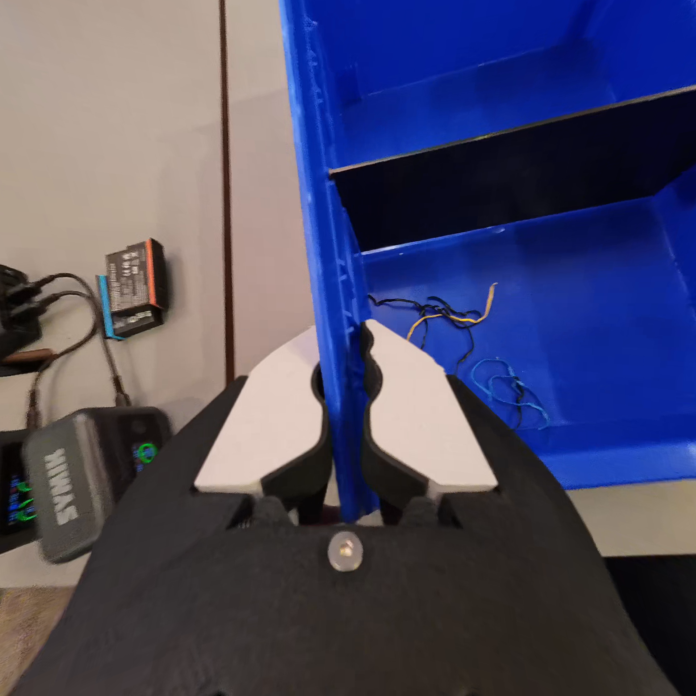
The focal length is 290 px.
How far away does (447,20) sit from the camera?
0.634 feet

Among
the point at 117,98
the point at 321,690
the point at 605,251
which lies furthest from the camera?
the point at 117,98

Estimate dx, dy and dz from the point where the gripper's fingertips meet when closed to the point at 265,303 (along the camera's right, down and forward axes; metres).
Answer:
(-0.063, -0.023, 0.077)

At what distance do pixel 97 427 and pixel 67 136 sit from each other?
0.308 metres

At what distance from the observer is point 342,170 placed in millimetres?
136

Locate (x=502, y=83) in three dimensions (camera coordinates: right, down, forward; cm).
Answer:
(11.3, -19.4, 21.4)

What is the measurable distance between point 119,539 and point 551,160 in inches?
8.36

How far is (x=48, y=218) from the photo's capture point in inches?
10.71

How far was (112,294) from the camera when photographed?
0.225 meters

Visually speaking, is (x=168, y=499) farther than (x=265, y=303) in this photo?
No

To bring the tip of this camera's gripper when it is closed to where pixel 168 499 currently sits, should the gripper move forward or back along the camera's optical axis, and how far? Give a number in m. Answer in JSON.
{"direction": "back", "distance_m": 0.083}

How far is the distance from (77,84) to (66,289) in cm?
22.3

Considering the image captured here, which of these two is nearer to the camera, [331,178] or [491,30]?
[331,178]

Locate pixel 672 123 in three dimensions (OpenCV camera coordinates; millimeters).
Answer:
(146, -101, 132)

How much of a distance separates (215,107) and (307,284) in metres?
0.199

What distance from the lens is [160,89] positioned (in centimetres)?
27.8

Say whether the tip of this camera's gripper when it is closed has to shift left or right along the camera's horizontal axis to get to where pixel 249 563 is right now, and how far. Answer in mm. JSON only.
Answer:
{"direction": "left", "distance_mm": 16}

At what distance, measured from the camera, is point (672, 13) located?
16.0cm

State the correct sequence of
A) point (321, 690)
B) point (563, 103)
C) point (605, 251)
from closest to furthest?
point (321, 690), point (605, 251), point (563, 103)

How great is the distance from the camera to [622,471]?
12.5 cm

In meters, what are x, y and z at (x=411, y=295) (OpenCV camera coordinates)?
(0.043, -0.035, 0.198)

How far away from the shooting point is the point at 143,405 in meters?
0.226

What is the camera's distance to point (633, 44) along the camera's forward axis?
0.181 meters

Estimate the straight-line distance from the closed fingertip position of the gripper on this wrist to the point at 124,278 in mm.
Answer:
197

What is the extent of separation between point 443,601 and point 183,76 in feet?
1.351

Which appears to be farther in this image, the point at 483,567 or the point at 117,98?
the point at 117,98
